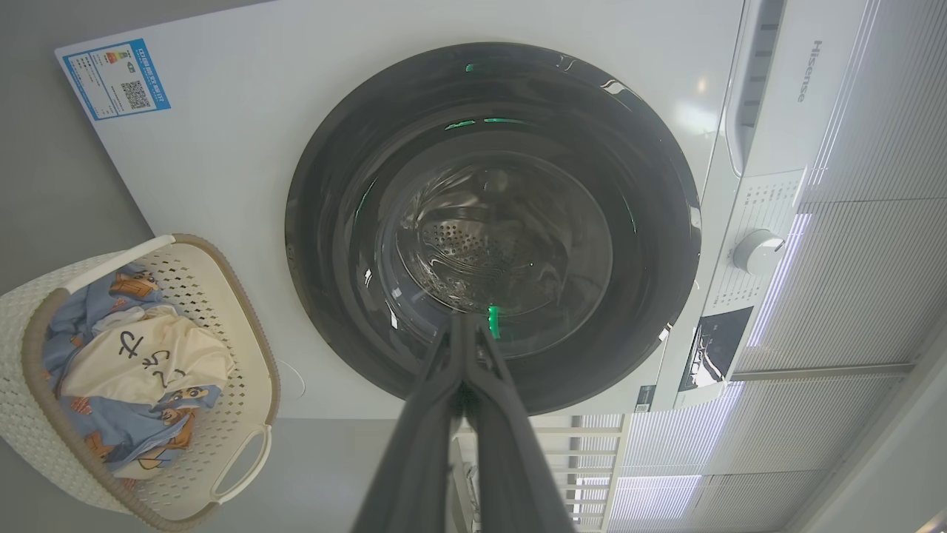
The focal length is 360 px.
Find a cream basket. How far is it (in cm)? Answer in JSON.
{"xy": [237, 414], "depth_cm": 50.7}
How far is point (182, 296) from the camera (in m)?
0.46
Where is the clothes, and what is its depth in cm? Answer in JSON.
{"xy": [141, 371], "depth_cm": 39.1}
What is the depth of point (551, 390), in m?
0.53
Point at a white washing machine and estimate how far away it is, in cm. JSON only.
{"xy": [243, 111], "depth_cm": 37.4}
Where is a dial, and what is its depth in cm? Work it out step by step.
Position in the image: (755, 250)
Endpoints: (747, 271), (770, 231)
Size in the image = √((770 − 747)² + (271 − 231)²) = 46 px
True size ≈ 5.3 cm
Depth = focal length × true size ÷ size in the image = 360 × 5.3 ÷ 46 = 41.5 cm
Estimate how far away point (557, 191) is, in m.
0.43
